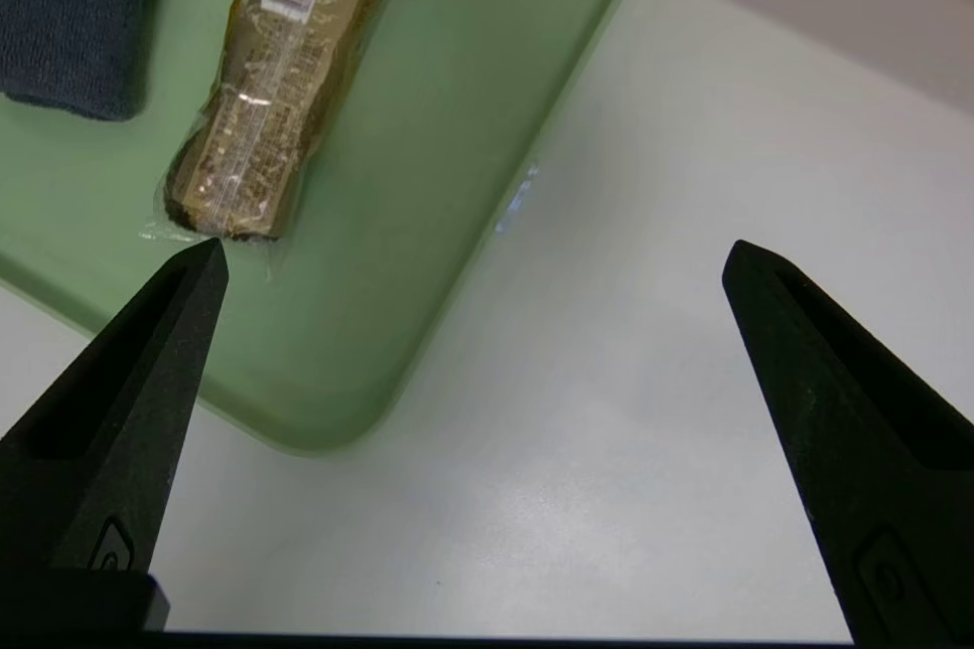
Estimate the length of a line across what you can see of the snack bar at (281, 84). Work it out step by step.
Actual span ≈ 4.3 cm
Opposite edges: (221, 61), (338, 107)
Apparent span = √((338 − 221)² + (107 − 61)²) = 126 px
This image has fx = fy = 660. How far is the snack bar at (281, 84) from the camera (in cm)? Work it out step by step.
Depth = focal length × actual span / apparent span = 660 × 4.3 / 126 = 22.5 cm
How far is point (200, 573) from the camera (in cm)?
25.6
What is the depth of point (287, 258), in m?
0.25
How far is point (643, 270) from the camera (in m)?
0.24
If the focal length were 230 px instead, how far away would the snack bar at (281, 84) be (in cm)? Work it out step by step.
Depth = focal length × actual span / apparent span = 230 × 4.3 / 126 = 7.8 cm
